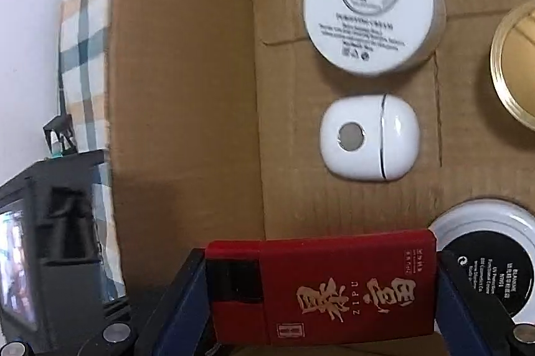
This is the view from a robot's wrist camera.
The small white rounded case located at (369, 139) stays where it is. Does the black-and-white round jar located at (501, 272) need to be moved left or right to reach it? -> Left.
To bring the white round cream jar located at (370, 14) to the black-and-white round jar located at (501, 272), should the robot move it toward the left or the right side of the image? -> Right.
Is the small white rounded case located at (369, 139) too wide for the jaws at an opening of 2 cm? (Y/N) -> Y.
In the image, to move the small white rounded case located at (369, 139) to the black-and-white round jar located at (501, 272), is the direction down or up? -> Down.
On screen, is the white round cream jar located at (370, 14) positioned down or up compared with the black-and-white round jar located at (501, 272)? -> Up.
